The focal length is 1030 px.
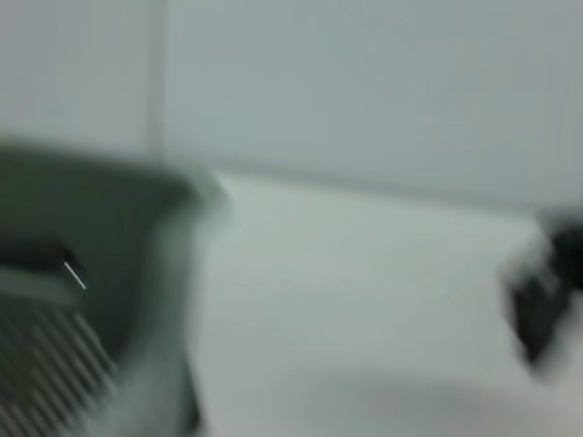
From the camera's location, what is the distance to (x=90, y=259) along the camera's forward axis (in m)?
0.388

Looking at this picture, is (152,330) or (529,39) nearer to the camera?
(152,330)

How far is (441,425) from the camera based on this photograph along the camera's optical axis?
0.563 meters

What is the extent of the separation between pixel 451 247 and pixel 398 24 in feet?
0.621

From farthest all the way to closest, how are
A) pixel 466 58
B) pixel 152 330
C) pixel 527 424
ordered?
pixel 466 58
pixel 527 424
pixel 152 330

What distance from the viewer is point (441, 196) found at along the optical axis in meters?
0.888

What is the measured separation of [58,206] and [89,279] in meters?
0.031

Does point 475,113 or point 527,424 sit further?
point 475,113

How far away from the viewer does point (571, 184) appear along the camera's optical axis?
2.800 feet

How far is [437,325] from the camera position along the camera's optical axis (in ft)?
2.195

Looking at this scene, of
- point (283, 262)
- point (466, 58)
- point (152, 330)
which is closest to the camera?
point (152, 330)

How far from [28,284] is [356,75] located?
20.19 inches

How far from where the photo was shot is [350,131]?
89.0 centimetres

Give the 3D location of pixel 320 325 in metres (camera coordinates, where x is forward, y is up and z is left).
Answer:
(0.661, -0.068, -0.018)

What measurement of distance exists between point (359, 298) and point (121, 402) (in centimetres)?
43.2

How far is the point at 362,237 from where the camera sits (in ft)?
2.626

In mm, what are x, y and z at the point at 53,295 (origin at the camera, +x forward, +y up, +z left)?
(402, -30, 93)

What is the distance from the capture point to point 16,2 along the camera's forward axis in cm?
67.7

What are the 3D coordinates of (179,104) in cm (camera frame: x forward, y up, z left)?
(92.8, 10.3, 10.1)

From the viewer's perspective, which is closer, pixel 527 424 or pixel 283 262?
pixel 527 424

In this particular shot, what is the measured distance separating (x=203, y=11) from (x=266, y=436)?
18.03 inches

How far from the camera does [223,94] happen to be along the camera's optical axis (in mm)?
911

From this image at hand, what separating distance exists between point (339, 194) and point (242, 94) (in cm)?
12.3
